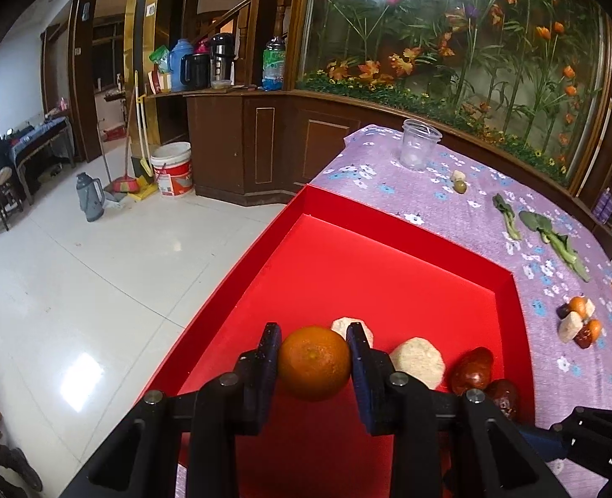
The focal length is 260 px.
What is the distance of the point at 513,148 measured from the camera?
988 millimetres

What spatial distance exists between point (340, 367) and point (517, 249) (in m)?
0.37

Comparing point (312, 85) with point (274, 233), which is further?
point (312, 85)

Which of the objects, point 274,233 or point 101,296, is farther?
point 101,296

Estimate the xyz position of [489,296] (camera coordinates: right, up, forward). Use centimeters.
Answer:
(19.2, -4.7, 21.6)

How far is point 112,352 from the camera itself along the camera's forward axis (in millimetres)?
796

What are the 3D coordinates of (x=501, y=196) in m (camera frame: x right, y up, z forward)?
(0.399, 0.114, 0.406)

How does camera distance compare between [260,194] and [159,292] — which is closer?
[159,292]

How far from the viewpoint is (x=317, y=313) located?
0.582ft

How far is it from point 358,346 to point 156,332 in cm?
109.4

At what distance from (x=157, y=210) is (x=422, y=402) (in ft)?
5.99

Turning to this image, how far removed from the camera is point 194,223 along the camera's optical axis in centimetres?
144.8

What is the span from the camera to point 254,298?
0.18 meters

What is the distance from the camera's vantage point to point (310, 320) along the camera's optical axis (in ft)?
0.56

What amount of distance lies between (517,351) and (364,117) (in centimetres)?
129.0

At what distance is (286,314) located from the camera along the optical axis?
0.567ft

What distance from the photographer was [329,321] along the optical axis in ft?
0.57

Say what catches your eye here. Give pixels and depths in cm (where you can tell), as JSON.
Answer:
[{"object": "red tray", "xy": [399, 249], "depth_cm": 24.1}, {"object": "small orange", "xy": [314, 362], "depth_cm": 9.4}, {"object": "clear plastic cup", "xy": [417, 143]}, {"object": "olive-like fruit", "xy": [460, 185], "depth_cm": 39.3}]
